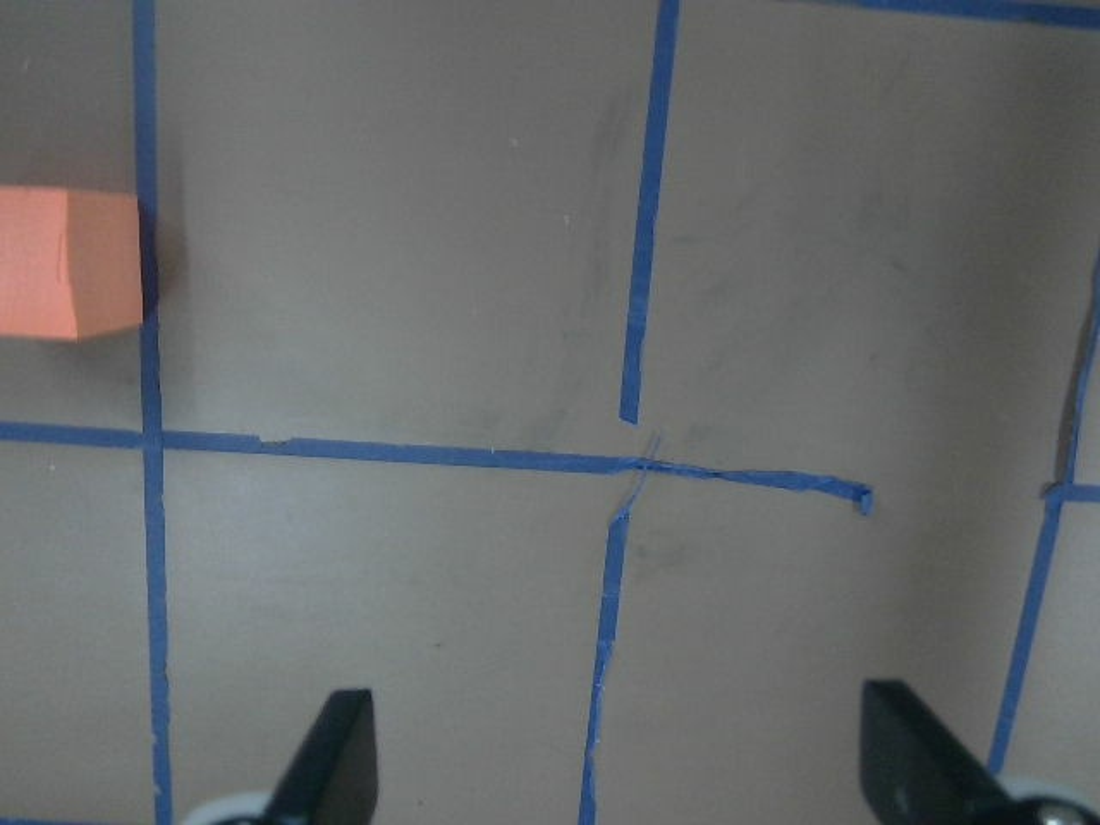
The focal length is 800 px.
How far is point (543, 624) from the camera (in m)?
0.438
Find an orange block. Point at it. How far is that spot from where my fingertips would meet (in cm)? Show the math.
Where the fingertips would meet: at (612, 702), depth ≈ 16.0 cm
Orange block: at (71, 262), depth ≈ 33.5 cm
Ahead = object depth − fingertip depth = 33.5 − 16.0 = 17.5 cm
Right of the fingertips ≈ -21.4 cm
Down from the fingertips ≈ -12.2 cm
Straight-line distance = √(ahead² + right² + down²) = √(17.5² + (-21.4)² + (-12.2)²) = 30.2 cm
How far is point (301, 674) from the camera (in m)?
0.440
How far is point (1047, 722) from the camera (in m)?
0.461
